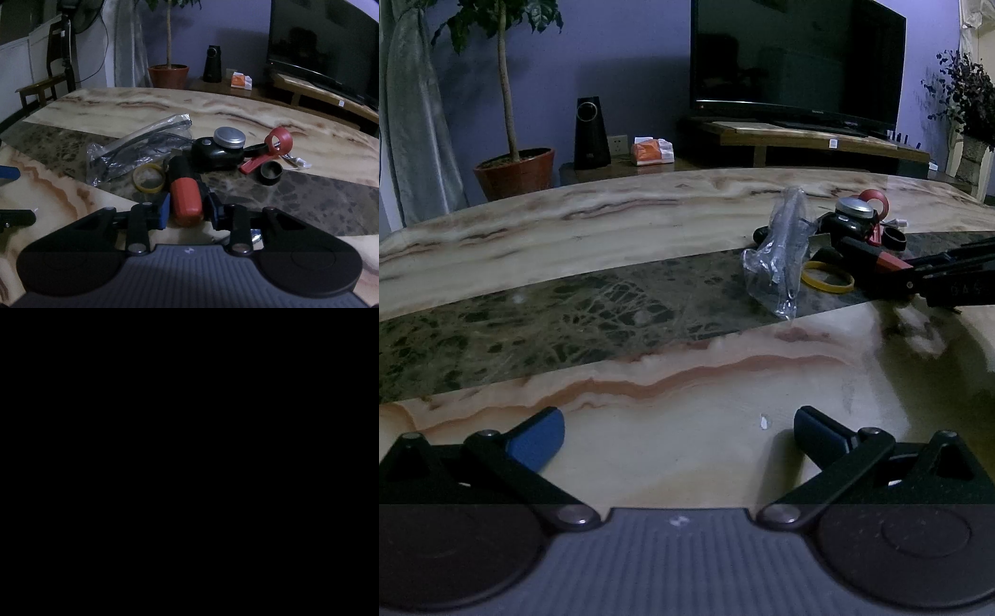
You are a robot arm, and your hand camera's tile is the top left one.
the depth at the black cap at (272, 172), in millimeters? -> Its depth is about 203 millimeters.
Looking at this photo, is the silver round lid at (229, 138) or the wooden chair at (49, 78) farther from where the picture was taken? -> The wooden chair is the more distant one.
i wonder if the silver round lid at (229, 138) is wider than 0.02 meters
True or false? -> true
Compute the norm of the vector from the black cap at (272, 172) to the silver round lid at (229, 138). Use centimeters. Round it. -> Estimated: 7 centimeters.
